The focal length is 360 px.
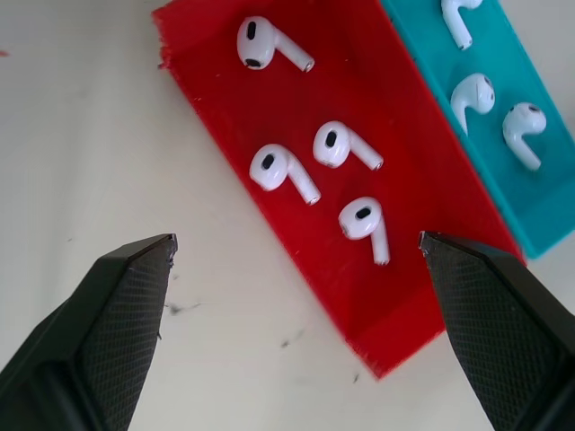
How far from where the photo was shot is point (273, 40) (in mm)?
162

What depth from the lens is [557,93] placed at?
20.3 cm

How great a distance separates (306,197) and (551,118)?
144mm

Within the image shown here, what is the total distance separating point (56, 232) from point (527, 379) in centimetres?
18.0

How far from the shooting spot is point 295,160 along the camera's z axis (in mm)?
163

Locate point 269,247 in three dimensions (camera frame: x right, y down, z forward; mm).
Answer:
(-7, 17, 175)

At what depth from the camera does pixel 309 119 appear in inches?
6.82

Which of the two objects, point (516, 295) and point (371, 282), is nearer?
point (516, 295)

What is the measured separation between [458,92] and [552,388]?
15.4 centimetres

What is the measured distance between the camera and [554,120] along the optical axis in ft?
0.63

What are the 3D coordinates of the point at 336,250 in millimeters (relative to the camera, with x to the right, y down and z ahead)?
(25, 18, 172)

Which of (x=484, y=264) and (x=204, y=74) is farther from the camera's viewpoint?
(x=204, y=74)

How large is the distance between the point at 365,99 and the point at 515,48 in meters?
0.09

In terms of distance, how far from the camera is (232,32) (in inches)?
6.55

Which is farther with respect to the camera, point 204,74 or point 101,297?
point 204,74

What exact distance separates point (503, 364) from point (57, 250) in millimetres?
174

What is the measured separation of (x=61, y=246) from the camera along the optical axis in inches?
6.39

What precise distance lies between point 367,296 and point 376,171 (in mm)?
61

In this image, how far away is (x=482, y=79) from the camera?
0.17 m

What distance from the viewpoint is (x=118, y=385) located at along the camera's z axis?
0.07 m

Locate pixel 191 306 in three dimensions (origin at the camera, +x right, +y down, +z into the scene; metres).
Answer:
(-0.043, 0.043, 0.165)
